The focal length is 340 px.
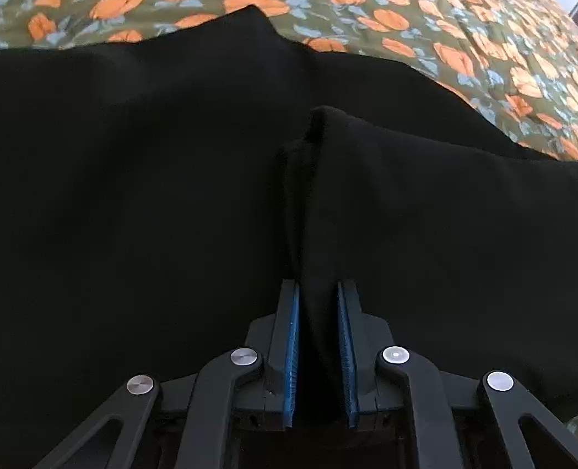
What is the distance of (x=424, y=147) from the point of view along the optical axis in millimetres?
155

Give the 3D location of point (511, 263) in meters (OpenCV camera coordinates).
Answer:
(0.113, 0.018, 0.147)

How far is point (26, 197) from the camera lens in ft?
0.360

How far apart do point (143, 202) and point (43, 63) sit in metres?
0.104

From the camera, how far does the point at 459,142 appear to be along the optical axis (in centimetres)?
17.7

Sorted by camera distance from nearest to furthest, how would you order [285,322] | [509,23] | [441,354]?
[285,322] → [441,354] → [509,23]

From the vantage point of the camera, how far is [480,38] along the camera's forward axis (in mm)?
300

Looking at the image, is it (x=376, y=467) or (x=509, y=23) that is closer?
(x=376, y=467)

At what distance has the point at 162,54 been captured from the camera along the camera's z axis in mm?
153

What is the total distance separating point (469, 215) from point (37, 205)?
7.68 inches

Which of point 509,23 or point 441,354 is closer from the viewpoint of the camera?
point 441,354

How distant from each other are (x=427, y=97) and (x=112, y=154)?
6.98 inches

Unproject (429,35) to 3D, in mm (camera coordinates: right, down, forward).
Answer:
(135, -193, 269)

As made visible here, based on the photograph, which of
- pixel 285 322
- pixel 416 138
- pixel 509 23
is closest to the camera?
pixel 285 322

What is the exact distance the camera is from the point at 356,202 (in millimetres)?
137

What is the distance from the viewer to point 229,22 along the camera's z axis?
6.77 inches

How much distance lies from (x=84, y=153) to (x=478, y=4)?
1.715 feet

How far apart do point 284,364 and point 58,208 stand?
0.348ft

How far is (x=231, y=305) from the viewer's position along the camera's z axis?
0.119 m

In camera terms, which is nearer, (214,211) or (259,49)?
(214,211)

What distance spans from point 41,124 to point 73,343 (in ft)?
0.315

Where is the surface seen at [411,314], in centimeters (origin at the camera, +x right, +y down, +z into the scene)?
(4.8, 3.3, 12.7)

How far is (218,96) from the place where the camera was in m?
0.149
